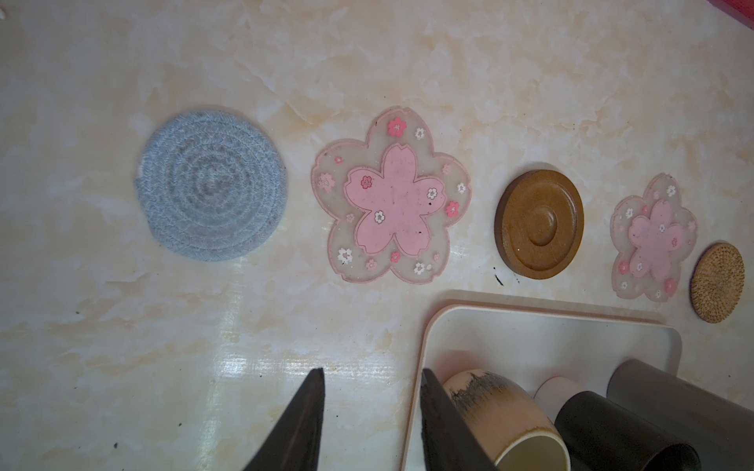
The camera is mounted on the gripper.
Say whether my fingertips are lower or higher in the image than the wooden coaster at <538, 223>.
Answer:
The fingertips are lower in the image.
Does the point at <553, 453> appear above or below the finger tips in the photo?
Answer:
In the photo, the point at <553, 453> is below the finger tips.
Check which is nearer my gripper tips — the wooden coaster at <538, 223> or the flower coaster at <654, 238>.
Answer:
Of the wooden coaster at <538, 223> and the flower coaster at <654, 238>, the one the claw is nearest to is the wooden coaster.
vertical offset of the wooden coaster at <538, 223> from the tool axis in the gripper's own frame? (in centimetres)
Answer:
The up/down move of the end effector in its own frame that lines it up with the wooden coaster at <538, 223> is 3.3 cm down.
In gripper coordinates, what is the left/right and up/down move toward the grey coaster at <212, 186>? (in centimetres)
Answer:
The sideways and vertical offset from the gripper's axis to the grey coaster at <212, 186> is 12.1 cm to the left and 2.5 cm up.
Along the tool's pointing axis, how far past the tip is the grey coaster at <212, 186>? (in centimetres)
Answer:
Moving straight along its axis, the tool tip reaches the level of the grey coaster at <212, 186> after 13.6 cm.
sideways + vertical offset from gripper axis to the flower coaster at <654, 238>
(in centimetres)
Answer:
In the gripper frame, pointing the fingers straight at the flower coaster at <654, 238> calls for a shift of 36.5 cm to the right and 7.2 cm down.
